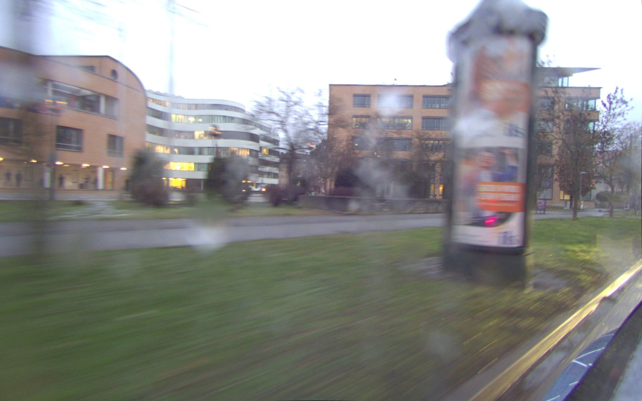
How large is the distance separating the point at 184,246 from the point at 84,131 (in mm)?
37775

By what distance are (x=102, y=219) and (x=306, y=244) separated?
6.86m

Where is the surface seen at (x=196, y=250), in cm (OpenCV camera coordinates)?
(-220, 95, 609)

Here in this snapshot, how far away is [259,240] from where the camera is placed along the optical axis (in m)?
7.48

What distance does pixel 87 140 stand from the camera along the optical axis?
119 ft

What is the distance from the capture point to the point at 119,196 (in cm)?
1754

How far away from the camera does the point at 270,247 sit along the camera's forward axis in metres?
6.85

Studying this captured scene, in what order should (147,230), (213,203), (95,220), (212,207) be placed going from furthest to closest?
(213,203), (212,207), (95,220), (147,230)

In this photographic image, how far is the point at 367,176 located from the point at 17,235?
24004mm

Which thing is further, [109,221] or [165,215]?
[165,215]

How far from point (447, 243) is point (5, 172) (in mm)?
43097

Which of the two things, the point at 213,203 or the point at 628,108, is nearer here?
the point at 213,203

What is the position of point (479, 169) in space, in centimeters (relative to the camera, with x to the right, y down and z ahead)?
(1745, -280, 3545)

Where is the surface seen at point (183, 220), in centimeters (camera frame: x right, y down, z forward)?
(-431, 75, 1075)

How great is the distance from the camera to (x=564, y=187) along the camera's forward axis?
46.6m

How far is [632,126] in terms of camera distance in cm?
1901

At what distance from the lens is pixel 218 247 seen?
6.45 metres

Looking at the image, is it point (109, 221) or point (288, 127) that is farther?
point (288, 127)

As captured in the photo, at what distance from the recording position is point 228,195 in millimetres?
18584

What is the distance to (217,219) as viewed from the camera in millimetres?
11581

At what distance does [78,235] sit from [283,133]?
42.8 feet

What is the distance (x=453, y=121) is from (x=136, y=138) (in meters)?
45.0

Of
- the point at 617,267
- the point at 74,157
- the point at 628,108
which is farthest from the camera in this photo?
the point at 74,157
